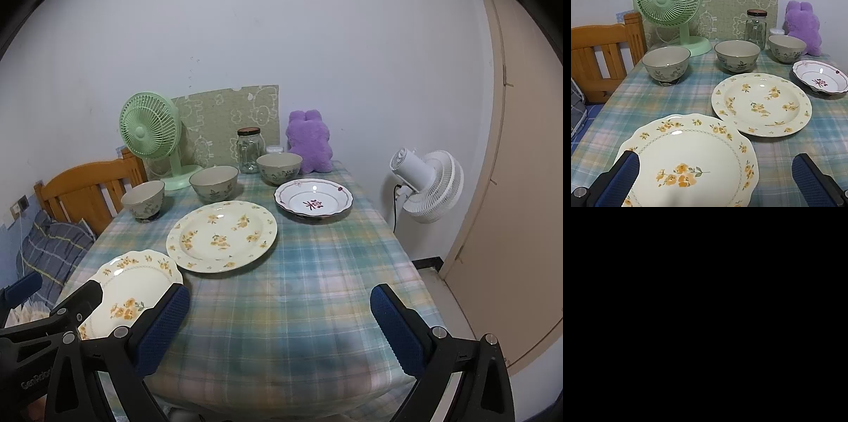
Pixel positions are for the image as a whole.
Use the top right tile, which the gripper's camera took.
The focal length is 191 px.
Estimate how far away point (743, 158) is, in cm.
27.0
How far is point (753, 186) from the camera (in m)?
0.22
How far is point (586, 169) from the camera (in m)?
0.27
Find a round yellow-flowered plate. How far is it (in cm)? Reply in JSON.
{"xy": [761, 104], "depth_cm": 40.3}
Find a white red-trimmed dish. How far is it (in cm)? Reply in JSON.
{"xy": [822, 78], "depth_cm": 48.9}
